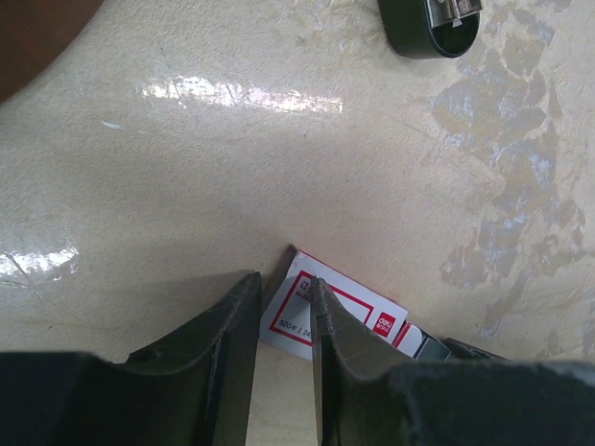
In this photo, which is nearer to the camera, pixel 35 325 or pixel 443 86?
pixel 35 325

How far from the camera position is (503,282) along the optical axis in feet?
0.718

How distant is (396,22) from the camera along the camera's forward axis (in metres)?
0.145

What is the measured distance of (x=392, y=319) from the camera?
6.79 inches

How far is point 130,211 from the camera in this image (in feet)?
0.419

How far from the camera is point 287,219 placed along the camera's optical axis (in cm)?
15.2

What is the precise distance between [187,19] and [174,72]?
0.018m

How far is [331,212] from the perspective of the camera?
16.0 centimetres

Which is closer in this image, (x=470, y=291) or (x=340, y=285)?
(x=340, y=285)

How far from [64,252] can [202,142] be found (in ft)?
0.189

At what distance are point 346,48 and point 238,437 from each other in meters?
0.142

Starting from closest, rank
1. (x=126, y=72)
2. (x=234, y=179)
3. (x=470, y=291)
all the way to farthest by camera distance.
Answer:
(x=126, y=72)
(x=234, y=179)
(x=470, y=291)

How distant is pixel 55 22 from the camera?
10.6 centimetres

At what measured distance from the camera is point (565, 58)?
0.661 feet

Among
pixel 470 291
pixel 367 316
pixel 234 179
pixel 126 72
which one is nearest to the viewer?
pixel 126 72

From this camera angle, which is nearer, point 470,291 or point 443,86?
point 443,86

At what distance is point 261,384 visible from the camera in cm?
16.3

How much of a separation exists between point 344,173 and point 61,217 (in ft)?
0.342

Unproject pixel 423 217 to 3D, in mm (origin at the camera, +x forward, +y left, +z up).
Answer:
(182, -62, 3)

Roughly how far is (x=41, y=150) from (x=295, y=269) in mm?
95

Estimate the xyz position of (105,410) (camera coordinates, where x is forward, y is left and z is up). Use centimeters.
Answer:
(4.0, 2.0, -2.0)

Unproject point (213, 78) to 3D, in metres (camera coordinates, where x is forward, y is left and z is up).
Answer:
(0.130, 0.029, 0.050)

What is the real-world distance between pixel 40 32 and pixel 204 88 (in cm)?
4.7
